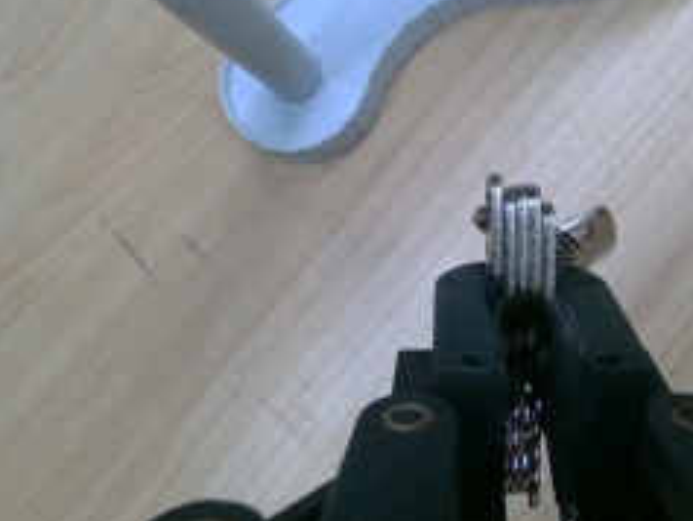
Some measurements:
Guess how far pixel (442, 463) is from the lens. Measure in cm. From the lens, pixel (442, 463) is about 6.4 centimeters away.
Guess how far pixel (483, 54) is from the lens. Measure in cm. From the lens, pixel (483, 54) is about 22.7 centimeters away.
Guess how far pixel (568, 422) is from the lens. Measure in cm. From the lens, pixel (568, 422) is about 8.0 centimeters away.
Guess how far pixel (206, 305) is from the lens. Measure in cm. From the lens, pixel (206, 305) is about 25.4 centimeters away.
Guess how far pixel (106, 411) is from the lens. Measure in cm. From the lens, pixel (106, 411) is about 26.4 centimeters away.
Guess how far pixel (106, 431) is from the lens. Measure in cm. From the lens, pixel (106, 431) is about 26.4 centimeters away.
